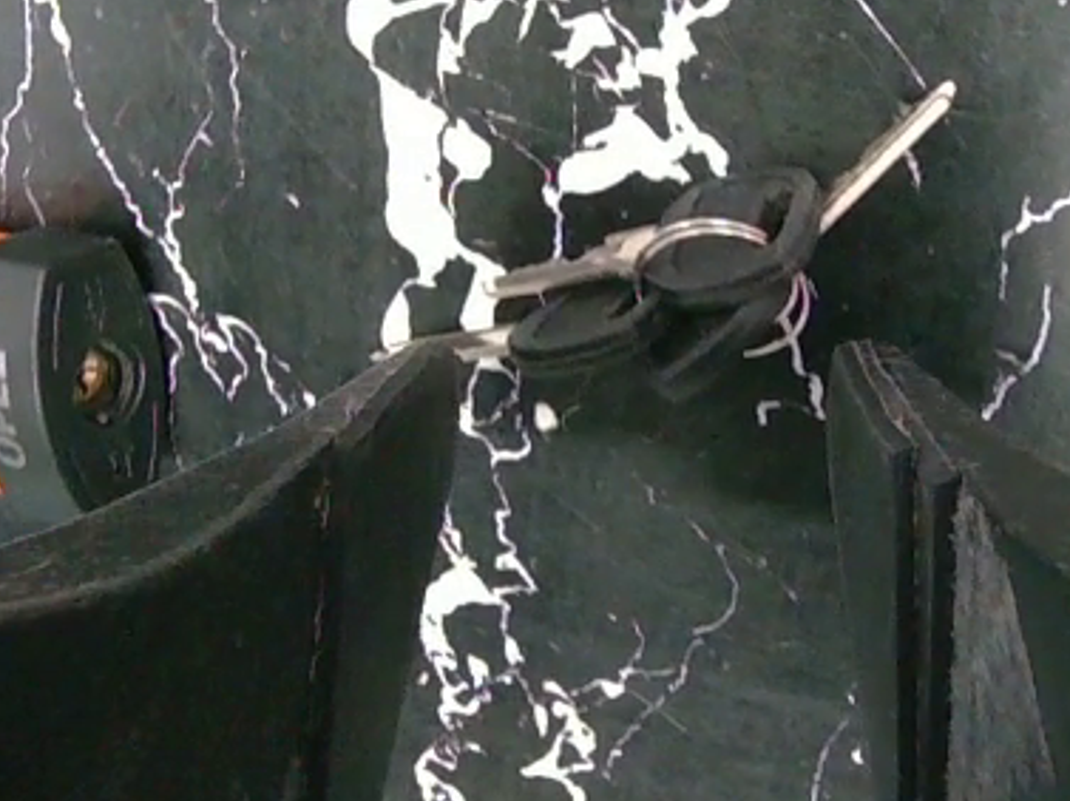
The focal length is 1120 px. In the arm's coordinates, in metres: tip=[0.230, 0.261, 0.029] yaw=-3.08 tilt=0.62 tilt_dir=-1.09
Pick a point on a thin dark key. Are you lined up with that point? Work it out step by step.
Thin dark key: at (708, 271)
Spot straight below the gripper: (639, 363)
Offset right in the picture ≈ 0.010 m
Offset up in the picture ≈ 0.015 m
Picture right, in the arm's axes = (cos(yaw), sin(yaw)) = (cos(-3.08), sin(-3.08)) = (-0.998, -0.062)
Picture up, in the arm's axes = (-sin(yaw), cos(yaw)) = (0.062, -0.998)
Move = offset right × picture right + offset up × picture up = 0.010 × (-0.998, -0.062) + 0.015 × (0.062, -0.998) = (-0.009, -0.016) m
Goal = tip + move = (0.230, 0.261) + (-0.009, -0.016) = (0.221, 0.245) m
Length of the move = √((-0.009)² + (-0.016)²) = 0.018 m
Lined up (within 0.02 m)? 0.018 < 0.02, so yes
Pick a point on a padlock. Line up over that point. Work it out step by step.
Padlock: at (7, 376)
Spot straight below the gripper: (639, 363)
Offset right in the picture ≈ -0.095 m
Offset up in the picture ≈ -0.009 m
Picture right, in the arm's axes = (cos(yaw), sin(yaw)) = (cos(-3.08), sin(-3.08)) = (-0.998, -0.062)
Picture up, in the arm's axes = (-sin(yaw), cos(yaw)) = (0.062, -0.998)
Move = offset right × picture right + offset up × picture up = -0.095 × (-0.998, -0.062) + (-0.009) × (0.062, -0.998) = (0.094, 0.015) m
Goal = tip + move = (0.230, 0.261) + (0.094, 0.015) = (0.324, 0.276) m
Length of the move = √(0.094² + 0.015²) = 0.095 m
Lined up to begin with (within 0.02 m)? 0.095 ≥ 0.02, so no
